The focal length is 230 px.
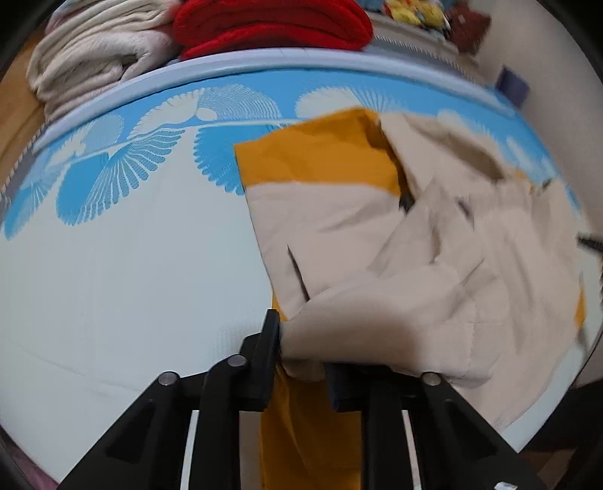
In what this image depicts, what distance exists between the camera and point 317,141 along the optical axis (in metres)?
0.233

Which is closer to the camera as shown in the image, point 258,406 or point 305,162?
point 258,406

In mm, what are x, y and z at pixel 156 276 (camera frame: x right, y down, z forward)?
(-132, 19, 182)

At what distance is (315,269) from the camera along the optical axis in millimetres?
159

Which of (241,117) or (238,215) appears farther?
(241,117)

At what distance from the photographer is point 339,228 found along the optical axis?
0.182m

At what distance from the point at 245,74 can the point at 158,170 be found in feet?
1.076

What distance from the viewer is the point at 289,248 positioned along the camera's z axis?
0.175m

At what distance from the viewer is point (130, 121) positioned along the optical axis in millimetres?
298

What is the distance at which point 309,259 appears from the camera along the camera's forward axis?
16.4cm

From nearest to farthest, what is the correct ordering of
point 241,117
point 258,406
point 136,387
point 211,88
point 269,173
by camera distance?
1. point 258,406
2. point 136,387
3. point 269,173
4. point 241,117
5. point 211,88

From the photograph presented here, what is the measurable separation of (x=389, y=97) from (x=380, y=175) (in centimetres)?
31.8

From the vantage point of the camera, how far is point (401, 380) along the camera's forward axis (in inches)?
2.68

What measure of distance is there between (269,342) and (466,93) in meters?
0.938

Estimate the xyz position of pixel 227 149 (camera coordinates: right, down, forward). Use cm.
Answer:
(-9.2, -13.2, 25.6)

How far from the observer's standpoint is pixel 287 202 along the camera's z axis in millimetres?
199

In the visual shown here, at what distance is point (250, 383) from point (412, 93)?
0.621 meters

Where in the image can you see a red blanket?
(271, 22)
